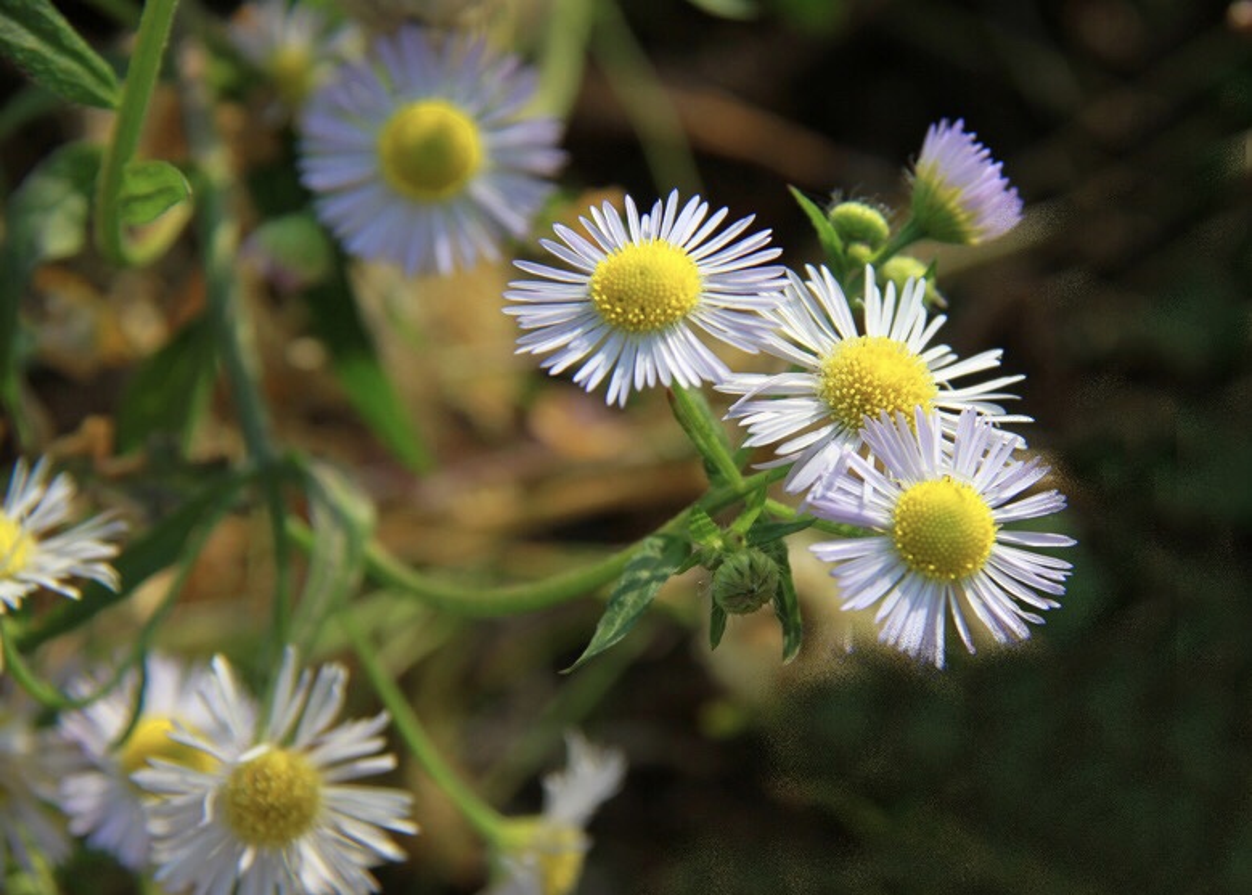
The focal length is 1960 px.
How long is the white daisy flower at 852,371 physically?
1.7 cm

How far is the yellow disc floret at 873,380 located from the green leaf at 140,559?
5.6 cm

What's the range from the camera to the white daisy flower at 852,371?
11.8 cm

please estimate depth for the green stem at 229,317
15.9 cm

